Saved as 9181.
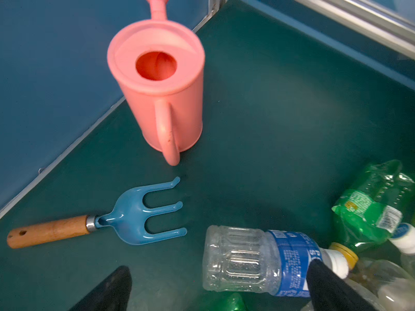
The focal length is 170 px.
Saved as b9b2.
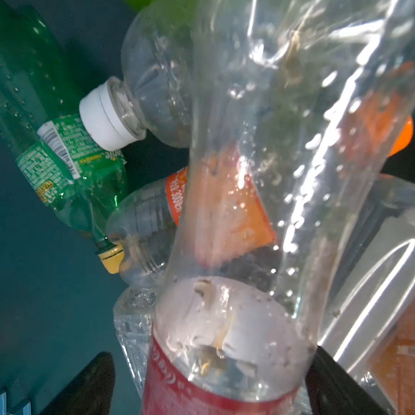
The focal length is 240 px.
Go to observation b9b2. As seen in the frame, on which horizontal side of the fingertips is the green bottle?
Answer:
left
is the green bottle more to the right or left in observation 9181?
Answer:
right
